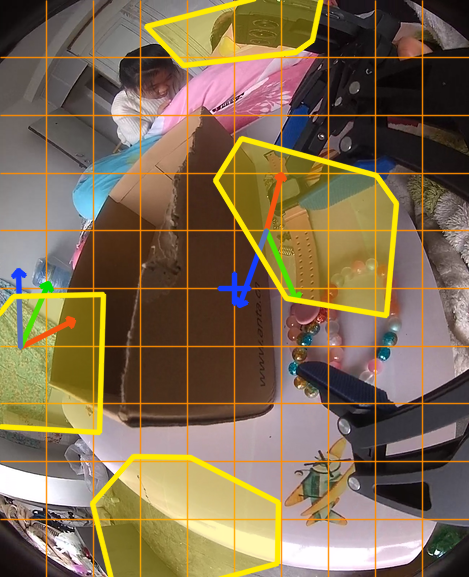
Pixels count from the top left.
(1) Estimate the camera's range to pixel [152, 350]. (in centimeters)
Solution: Approximately 8.0cm.
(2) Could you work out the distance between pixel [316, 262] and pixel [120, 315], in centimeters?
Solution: About 26.9cm, straight-line.
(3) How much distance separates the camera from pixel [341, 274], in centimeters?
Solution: Roughly 16.0cm from the viewpoint.
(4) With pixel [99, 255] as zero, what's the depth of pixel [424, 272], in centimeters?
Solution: Just about -15.5cm.
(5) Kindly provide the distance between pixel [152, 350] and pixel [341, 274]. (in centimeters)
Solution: roughly 14.1cm
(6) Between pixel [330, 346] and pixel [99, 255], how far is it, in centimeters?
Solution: approx 31.5cm
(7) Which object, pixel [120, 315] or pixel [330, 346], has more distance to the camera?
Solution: Pixel [120, 315] is the farther one.
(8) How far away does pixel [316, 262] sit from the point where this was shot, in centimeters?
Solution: Its depth is about 16.1cm.
